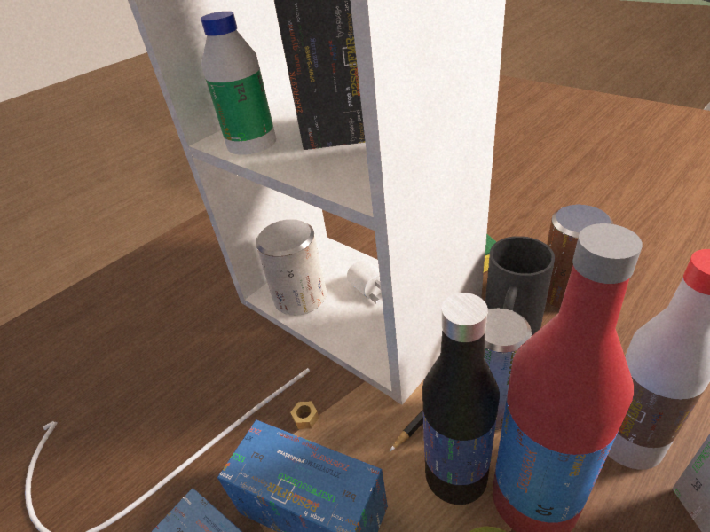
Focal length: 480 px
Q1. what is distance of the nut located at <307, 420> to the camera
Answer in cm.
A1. 51.7 centimetres

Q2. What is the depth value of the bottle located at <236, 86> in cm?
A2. 44.8 centimetres

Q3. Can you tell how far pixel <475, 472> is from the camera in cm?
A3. 40.9 centimetres

